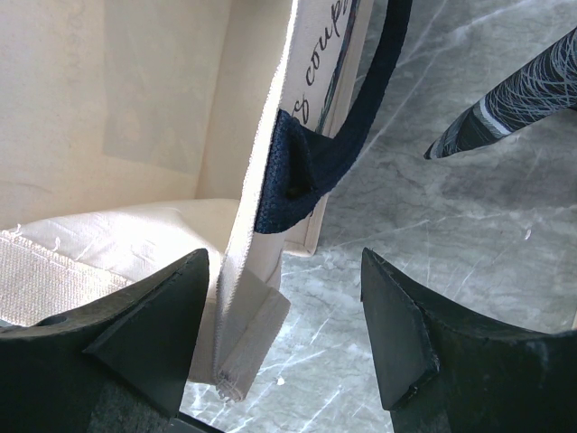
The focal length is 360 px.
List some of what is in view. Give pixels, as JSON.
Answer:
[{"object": "bag wall", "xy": [237, 246]}]

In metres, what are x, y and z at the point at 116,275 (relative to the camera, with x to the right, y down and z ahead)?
(-0.070, 0.024, 0.145)

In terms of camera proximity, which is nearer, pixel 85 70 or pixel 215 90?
pixel 85 70

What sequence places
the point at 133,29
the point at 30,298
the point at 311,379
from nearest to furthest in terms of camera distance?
the point at 30,298 < the point at 133,29 < the point at 311,379

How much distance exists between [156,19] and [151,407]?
0.892 ft

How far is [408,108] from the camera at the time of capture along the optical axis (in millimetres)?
321

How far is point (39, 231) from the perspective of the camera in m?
0.149

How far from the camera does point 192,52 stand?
31.9cm

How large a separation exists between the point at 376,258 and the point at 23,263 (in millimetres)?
137

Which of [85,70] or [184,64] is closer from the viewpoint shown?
[85,70]

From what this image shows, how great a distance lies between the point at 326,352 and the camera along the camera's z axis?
33.8cm

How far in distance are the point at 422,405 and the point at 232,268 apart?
7.0 centimetres

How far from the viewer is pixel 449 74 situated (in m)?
0.313

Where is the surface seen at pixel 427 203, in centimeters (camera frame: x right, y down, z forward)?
(12.5, -1.1, 31.8)

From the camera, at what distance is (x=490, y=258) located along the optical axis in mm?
307

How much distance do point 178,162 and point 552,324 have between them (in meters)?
0.353

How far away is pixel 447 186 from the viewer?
31.4 centimetres

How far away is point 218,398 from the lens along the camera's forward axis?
36.2 centimetres
